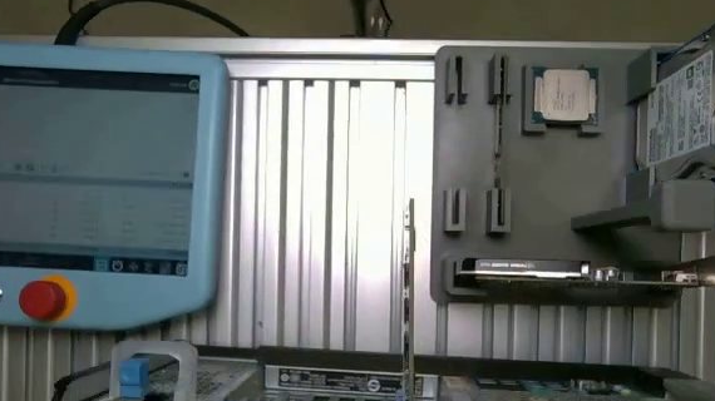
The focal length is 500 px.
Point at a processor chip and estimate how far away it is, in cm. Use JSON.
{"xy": [563, 95], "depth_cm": 39.7}
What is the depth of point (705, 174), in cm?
31.9
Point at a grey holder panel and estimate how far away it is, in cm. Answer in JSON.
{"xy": [471, 149], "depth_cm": 41.1}
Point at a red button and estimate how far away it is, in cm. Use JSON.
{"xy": [44, 298], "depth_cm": 37.3}
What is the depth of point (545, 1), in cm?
128.8
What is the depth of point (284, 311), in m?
0.427
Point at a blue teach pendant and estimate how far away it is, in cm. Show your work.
Position in the image: (82, 187)
Edges: (89, 328), (99, 48)
Size in pixels = √((99 − 89)² + (328 − 48)²) = 280 px
Real size ≈ 22.8 cm
Distance = focal length × real size / size in pixels = 500 × 22.8 / 280 = 40.7 cm
